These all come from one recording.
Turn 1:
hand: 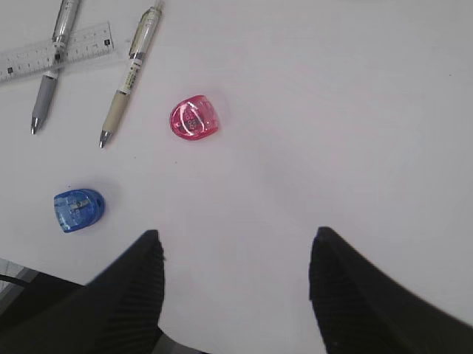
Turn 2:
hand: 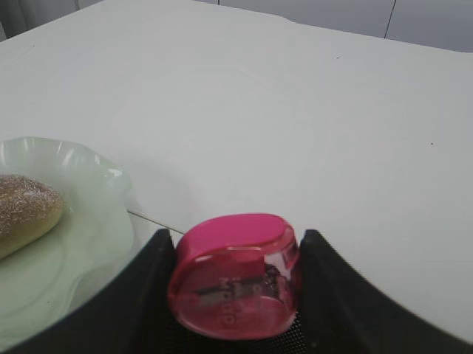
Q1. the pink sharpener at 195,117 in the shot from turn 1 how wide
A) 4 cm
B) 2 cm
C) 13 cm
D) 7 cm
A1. A)

